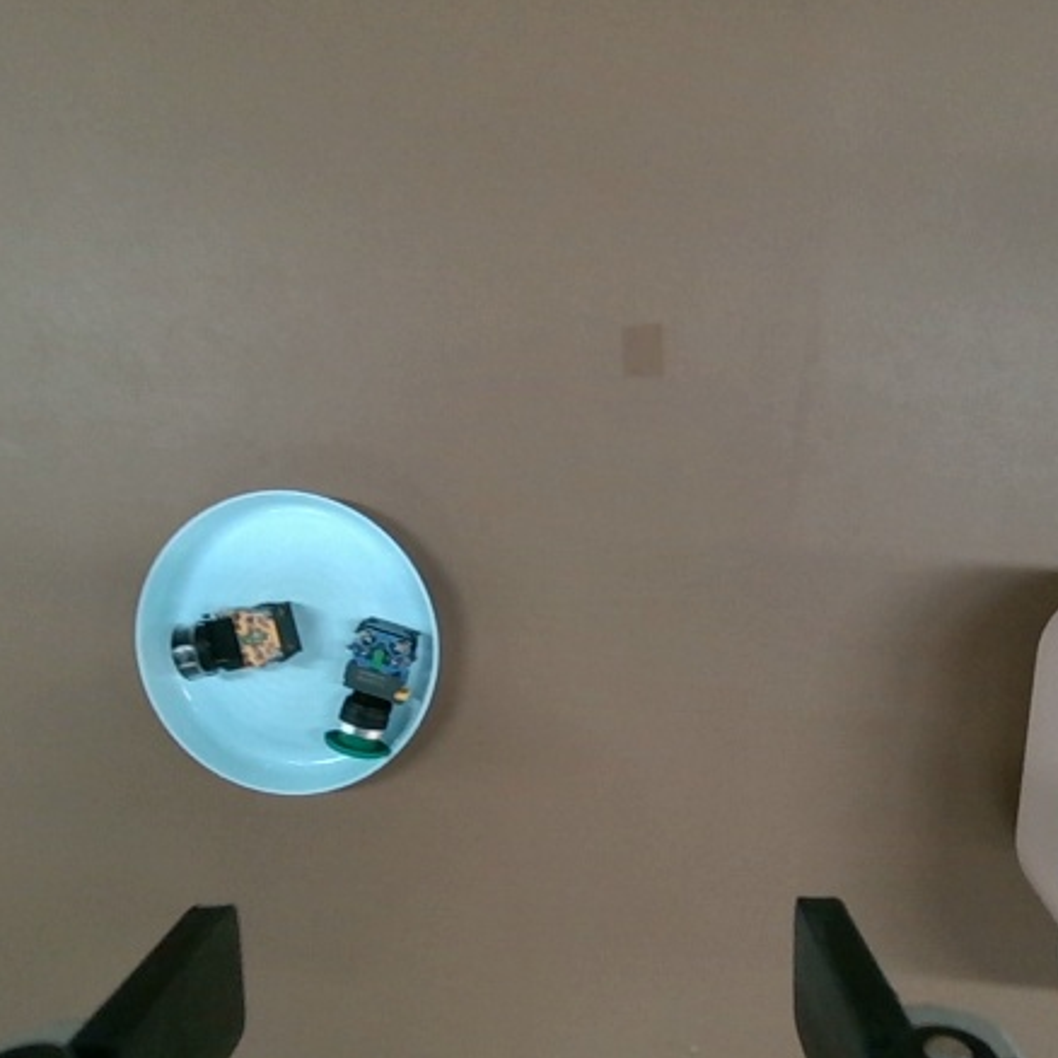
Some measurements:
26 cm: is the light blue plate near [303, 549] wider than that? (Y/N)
N.
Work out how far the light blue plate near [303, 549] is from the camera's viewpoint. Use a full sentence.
Relative to the camera, the light blue plate near [303, 549] sits at a depth of 568 mm.
